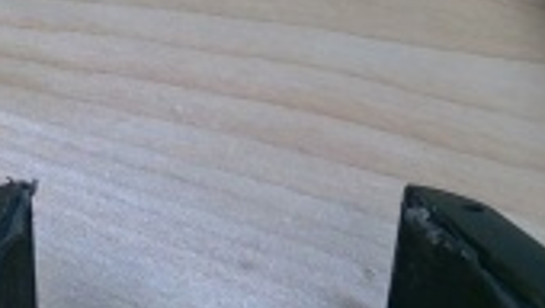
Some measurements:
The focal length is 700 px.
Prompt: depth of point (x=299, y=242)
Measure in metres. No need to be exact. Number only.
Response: 0.12

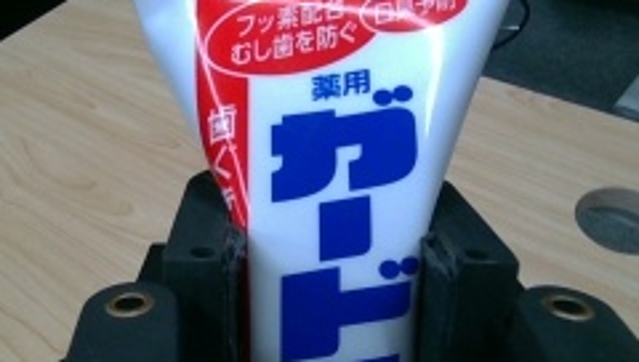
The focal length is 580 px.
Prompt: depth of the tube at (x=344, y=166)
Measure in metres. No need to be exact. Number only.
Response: 0.08

